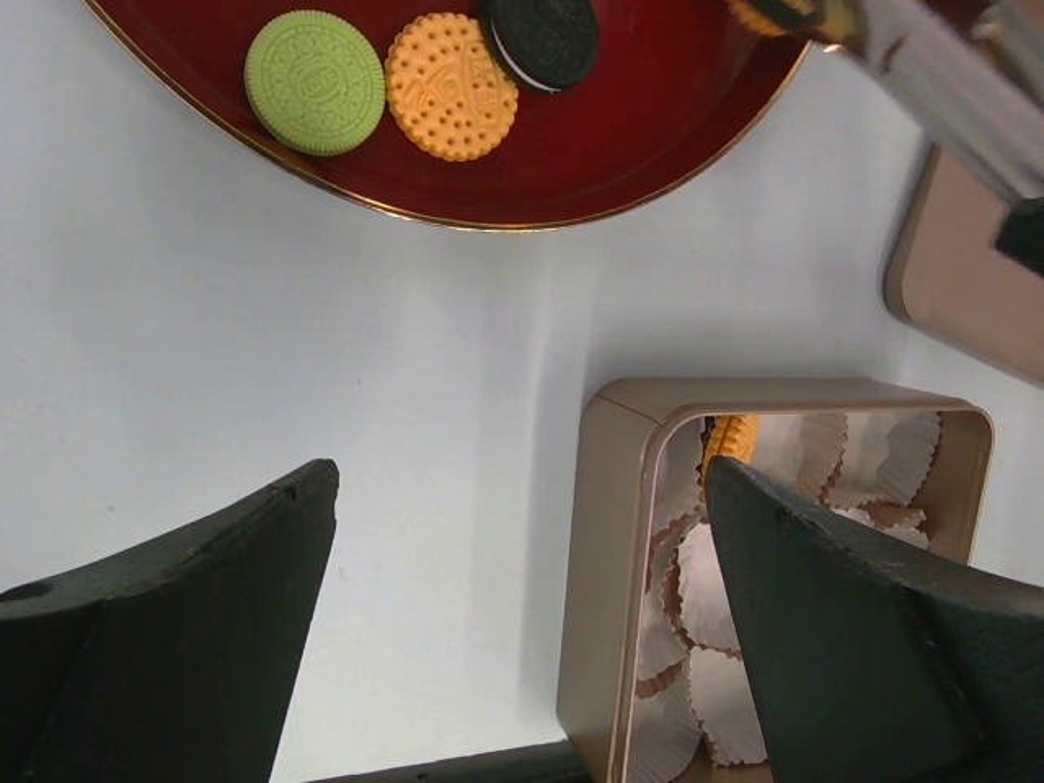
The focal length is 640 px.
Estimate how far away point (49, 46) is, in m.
0.191
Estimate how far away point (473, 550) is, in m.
0.273
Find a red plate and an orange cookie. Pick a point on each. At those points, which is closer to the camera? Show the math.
Red plate: at (682, 80), depth ≈ 25.8 cm
Orange cookie: at (451, 97), depth ≈ 22.0 cm
Compare the depths: 22.0 < 25.8
Closer: orange cookie
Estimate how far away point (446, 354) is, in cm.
25.3
